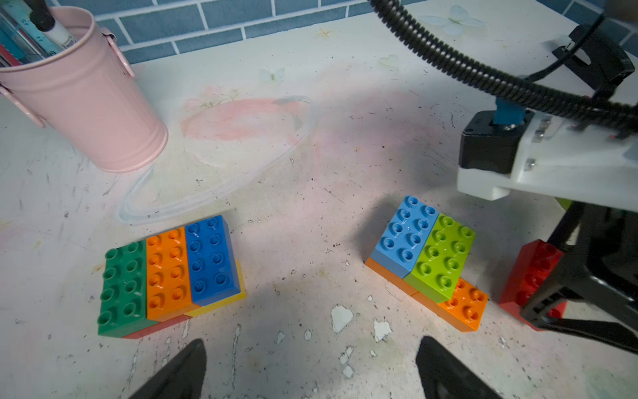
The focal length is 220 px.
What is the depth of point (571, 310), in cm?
19.8
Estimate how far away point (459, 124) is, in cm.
30.0
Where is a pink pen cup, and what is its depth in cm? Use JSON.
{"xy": [87, 103], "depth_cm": 20.8}
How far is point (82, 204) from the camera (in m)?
0.252
